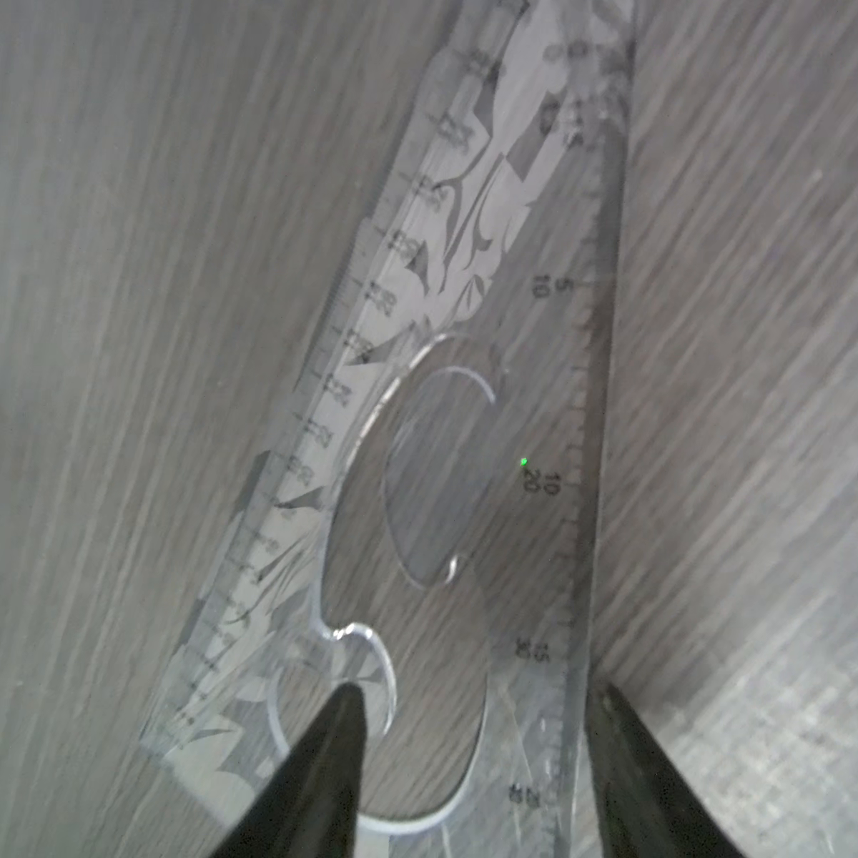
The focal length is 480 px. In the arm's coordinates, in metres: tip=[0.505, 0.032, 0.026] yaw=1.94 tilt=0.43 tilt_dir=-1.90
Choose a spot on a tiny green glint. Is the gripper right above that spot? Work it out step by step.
Tiny green glint: at (523, 462)
Spot straight below the gripper: (511, 672)
Offset right in the image ≈ 0.002 m
Offset up in the image ≈ 0.044 m
Image right, in the arm's axes = (cos(yaw), sin(yaw)) = (cos(1.94), sin(1.94)) = (-0.361, 0.933)
Image up, in the arm's axes = (-sin(yaw), cos(yaw)) = (-0.933, -0.361)
Move = offset right × image right + offset up × image up = 0.002 × (-0.361, 0.933) + 0.044 × (-0.933, -0.361) = (-0.042, -0.014) m
Target = tip + move = (0.505, 0.032) + (-0.042, -0.014) = (0.463, 0.018) m
Distance to move = √((-0.042)² + (-0.014)²) = 0.044 m
Lined up (within 0.02 m)? 0.044 ≥ 0.02, so no
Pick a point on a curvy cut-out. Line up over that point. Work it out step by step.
Curvy cut-out: at (445, 483)
Spot straight below the gripper: (511, 672)
Offset right in the image ≈ -0.015 m
Offset up in the image ≈ 0.038 m
Image right, in the arm's axes = (cos(yaw), sin(yaw)) = (cos(1.94), sin(1.94)) = (-0.361, 0.933)
Image up, in the arm's axes = (-sin(yaw), cos(yaw)) = (-0.933, -0.361)
Move = offset right × image right + offset up × image up = -0.015 × (-0.361, 0.933) + 0.038 × (-0.933, -0.361) = (-0.030, -0.028) m
Target = tip + move = (0.505, 0.032) + (-0.030, -0.028) = (0.475, 0.004) m
Distance to move = √((-0.030)² + (-0.028)²) = 0.041 m
Lined up before moving (within 0.02 m)? 0.041 ≥ 0.02, so no
